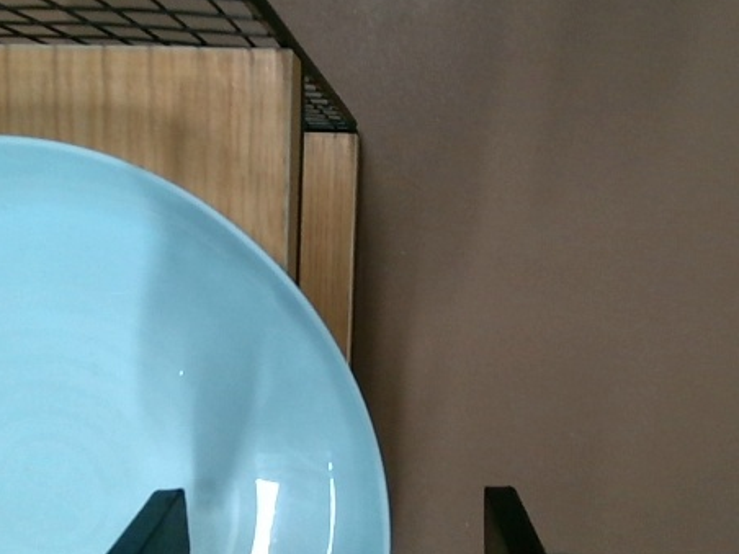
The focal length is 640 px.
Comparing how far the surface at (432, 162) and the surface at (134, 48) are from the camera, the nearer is the surface at (134, 48).
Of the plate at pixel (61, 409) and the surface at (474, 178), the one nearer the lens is the plate at pixel (61, 409).
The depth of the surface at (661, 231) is 30.2 centimeters.
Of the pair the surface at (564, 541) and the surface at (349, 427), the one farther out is the surface at (564, 541).
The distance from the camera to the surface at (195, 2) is 30.3 centimeters.
